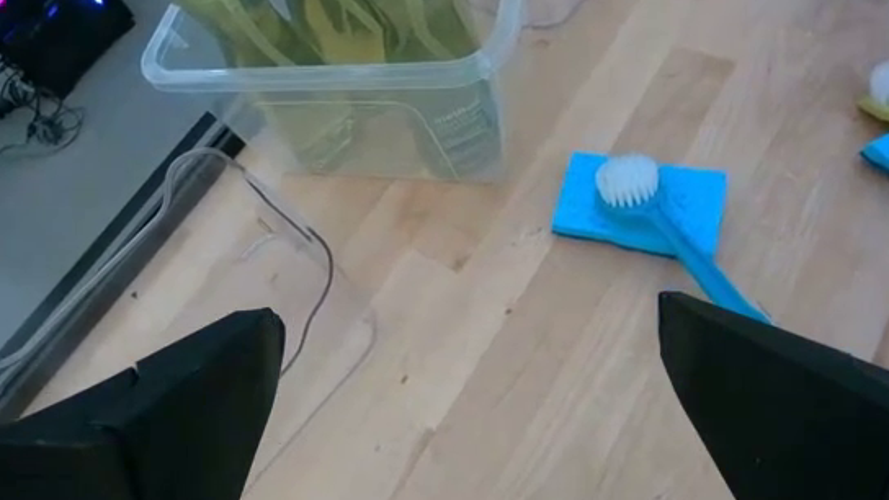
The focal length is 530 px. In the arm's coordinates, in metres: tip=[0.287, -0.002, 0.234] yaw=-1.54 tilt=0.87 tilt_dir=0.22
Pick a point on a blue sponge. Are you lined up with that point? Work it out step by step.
Blue sponge: at (693, 191)
Going straight down, the gripper lands at: (521, 441)
Offset right in the image: about 0.128 m
Offset up in the image: about 0.146 m
Image right, in the arm's axes = (cos(yaw), sin(yaw)) = (cos(-1.54), sin(-1.54)) = (0.031, -1.000)
Image up, in the arm's axes = (-sin(yaw), cos(yaw)) = (1.000, 0.031)
Move = offset right * image right + offset up * image up = 0.128 * (0.031, -1.000) + 0.146 * (1.000, 0.031) = (0.150, -0.123) m
New position = tip + move = (0.287, -0.002) + (0.150, -0.123) = (0.437, -0.125) m
Distance to move = sqrt(0.150^2 + (-0.123)^2) = 0.194 m
Lined up (within 0.02 m)? 0.194 >= 0.02, so no
